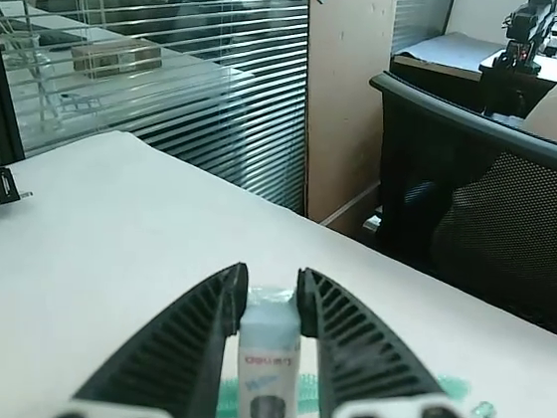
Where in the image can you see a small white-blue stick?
(268, 359)

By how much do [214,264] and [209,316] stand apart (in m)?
0.40

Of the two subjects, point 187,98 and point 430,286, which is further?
point 187,98

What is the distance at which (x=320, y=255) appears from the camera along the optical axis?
536mm

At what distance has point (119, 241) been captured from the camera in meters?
0.52

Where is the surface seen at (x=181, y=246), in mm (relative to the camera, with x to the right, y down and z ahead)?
(-113, 44, 526)

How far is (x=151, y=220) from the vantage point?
56.2 cm

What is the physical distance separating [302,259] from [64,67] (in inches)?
20.66

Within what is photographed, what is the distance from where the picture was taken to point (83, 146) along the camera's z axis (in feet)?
2.30

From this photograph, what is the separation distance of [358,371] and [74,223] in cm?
52.1

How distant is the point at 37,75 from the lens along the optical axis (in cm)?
71.1

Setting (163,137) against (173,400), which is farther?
(163,137)

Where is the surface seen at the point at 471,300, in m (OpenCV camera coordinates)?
(0.214, 0.101, 0.493)

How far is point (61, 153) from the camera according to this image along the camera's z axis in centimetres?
67.7

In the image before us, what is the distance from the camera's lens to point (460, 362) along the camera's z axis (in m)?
0.42

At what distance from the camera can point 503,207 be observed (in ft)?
1.92

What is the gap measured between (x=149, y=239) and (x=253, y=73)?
0.70 meters

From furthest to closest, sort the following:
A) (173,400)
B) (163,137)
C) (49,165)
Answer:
1. (163,137)
2. (49,165)
3. (173,400)
